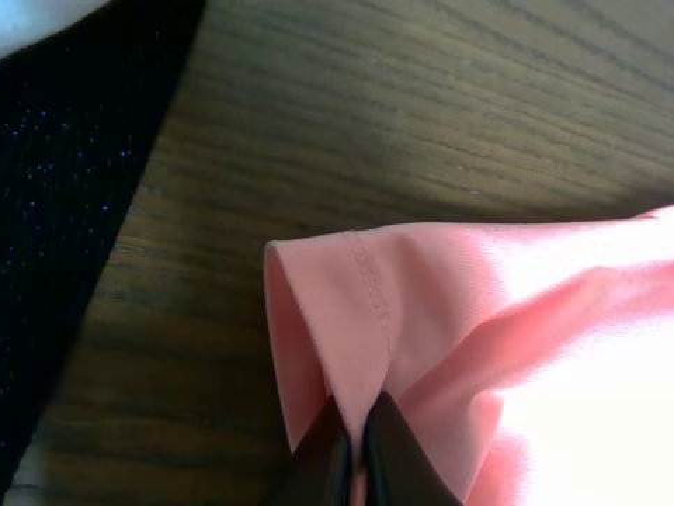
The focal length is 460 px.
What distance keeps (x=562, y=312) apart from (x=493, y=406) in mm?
34

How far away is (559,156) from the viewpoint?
5.69 inches

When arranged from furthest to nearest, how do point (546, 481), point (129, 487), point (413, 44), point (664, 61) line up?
1. point (664, 61)
2. point (413, 44)
3. point (546, 481)
4. point (129, 487)

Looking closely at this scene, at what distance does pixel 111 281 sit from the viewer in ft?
0.333

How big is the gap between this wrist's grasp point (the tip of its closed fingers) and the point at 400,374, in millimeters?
19

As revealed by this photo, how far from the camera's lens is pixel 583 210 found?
0.143 meters

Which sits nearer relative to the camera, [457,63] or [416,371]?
[416,371]

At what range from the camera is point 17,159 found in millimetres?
95

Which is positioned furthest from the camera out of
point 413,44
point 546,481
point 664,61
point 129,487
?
point 664,61

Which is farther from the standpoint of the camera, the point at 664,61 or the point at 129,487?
the point at 664,61

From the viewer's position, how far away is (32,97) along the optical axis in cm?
9.7

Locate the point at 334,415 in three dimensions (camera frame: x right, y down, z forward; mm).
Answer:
(0, 29, 80)

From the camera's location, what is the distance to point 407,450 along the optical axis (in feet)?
0.220

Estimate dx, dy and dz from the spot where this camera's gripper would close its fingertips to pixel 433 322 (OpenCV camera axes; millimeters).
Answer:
(22, -17, 18)

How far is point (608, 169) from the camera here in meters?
0.150

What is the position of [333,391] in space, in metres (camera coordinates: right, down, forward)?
(-0.001, 0.026, 0.087)

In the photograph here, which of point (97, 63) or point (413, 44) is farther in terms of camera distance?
point (413, 44)

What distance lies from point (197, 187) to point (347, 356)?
0.176 ft

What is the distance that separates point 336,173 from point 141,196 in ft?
0.158

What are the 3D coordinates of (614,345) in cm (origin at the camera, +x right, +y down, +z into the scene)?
(7.9, 2.6, 12.6)

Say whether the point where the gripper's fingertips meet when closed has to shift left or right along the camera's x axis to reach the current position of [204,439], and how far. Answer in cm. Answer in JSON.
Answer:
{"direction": "left", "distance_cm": 3.1}

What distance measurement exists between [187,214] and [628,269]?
129mm

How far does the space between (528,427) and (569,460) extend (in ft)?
0.050

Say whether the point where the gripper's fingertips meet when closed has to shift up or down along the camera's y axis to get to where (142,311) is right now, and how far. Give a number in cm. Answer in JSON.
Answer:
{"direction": "up", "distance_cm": 2.1}

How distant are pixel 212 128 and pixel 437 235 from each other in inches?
2.46

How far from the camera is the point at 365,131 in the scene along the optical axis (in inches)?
4.99

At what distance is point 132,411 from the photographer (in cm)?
9.8
